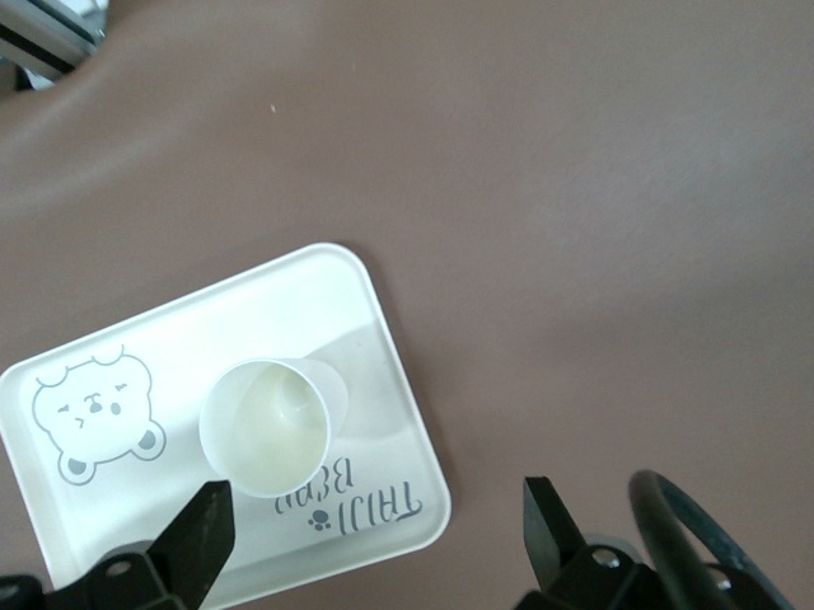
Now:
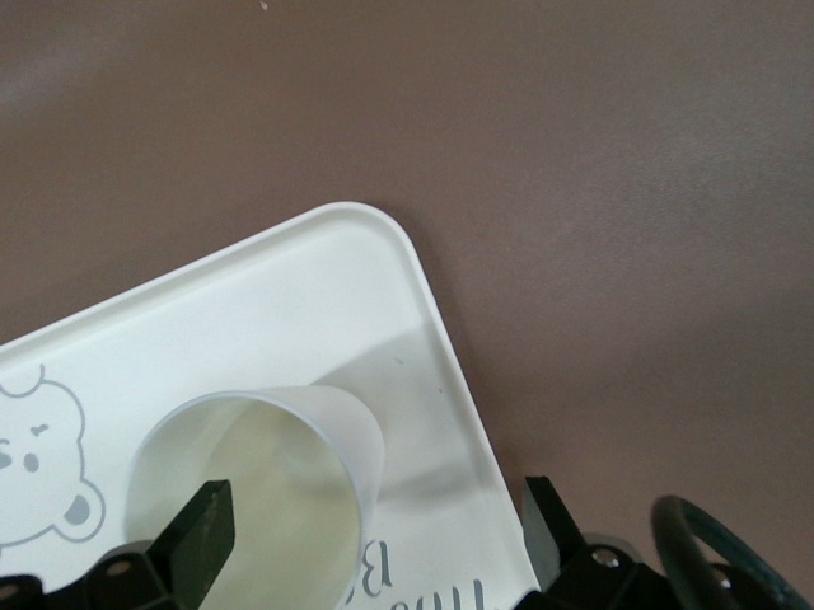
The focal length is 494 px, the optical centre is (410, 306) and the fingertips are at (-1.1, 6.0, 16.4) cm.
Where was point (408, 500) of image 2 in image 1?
[363, 431]
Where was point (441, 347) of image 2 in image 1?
[385, 337]
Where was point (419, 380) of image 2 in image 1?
[371, 356]
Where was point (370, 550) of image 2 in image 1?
[339, 464]
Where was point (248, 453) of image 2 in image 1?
[263, 399]
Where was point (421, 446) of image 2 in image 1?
[372, 397]
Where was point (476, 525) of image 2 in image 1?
[406, 448]
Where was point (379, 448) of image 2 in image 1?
[345, 397]
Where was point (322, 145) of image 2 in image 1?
[310, 204]
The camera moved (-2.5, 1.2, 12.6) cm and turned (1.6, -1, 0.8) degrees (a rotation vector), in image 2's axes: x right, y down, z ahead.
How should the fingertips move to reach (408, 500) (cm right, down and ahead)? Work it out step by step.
Match in image 1: (363, 431)
Lens distortion: small
Without the rotation = (363, 431) rotated by (-1.6, 1, -0.8) degrees = (373, 446)
Disparity in y = 446 - 500 = -54 px
Pixels from centre = 446 - 306 = 140 px
Depth = (focal length * move down - pixels from centre * move ahead) / disparity = (494 * 1.2 - 140 * 12.6) / (-54) = (592.8 - 1764) / (-54) = -1171.2 / (-54) = 21.7 cm
Right of the camera = (x - centre x) * depth / focal length = (408 - 410) * 21.7 / 494 = -0.1 cm
Down from the camera = (y - centre y) * depth / focal length = (500 - 306) * 21.7 / 494 = 8.5 cm
Offset = (right, down, depth) - fingertips = (-0.1, 8.5, 21.7) - (-1.1, 6.0, 16.4) = (1.0, 2.5, 5.3) cm
Is that point where the fingertips would close? no
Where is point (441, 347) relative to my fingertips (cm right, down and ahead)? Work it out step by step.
Match in image 1: (385, 337)
Lens distortion: small
Without the rotation = (385, 337) rotated by (-1.6, 1, -0.8) degrees = (394, 351)
Disparity in x = 394 - 441 = -47 px
Pixels from centre = 394 - 410 = -16 px
Depth = (focal length * move right - pixels from centre * move ahead) / disparity = (494 * (-2.5) - (-16) * 12.6) / (-47) = (-1235 - (-201.6)) / (-47) = -1033.4 / (-47) = 22.0 cm
Right of the camera = (x - centre x) * depth / focal length = (441 - 410) * 22.0 / 494 = 1.4 cm
Down from the camera = (y - centre y) * depth / focal length = (347 - 306) * 22.0 / 494 = 1.8 cm
Offset = (right, down, depth) - fingertips = (1.4, 1.8, 22.0) - (-1.1, 6.0, 16.4) = (2.5, -4.2, 5.6) cm
Is that point where the fingertips would close? no
